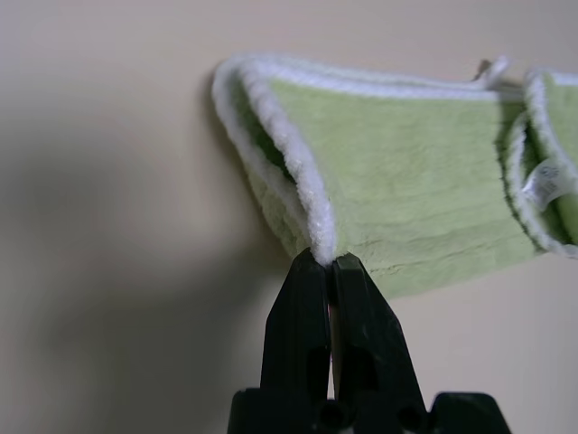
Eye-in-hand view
From where the picture was taken, the surface at x=461, y=369 is about 203 mm away.
In camera coordinates, the surface at x=557, y=138 has a depth of 183 mm.
Between the surface at x=546, y=382 and the surface at x=379, y=131, the one closer to the camera is the surface at x=379, y=131.
The straight-line distance between the surface at x=461, y=369 and the surface at x=379, y=131 is 145 mm.
The surface at x=188, y=21 lies at roughly 155 mm from the camera.
The surface at x=104, y=335 is at a depth of 124 mm.
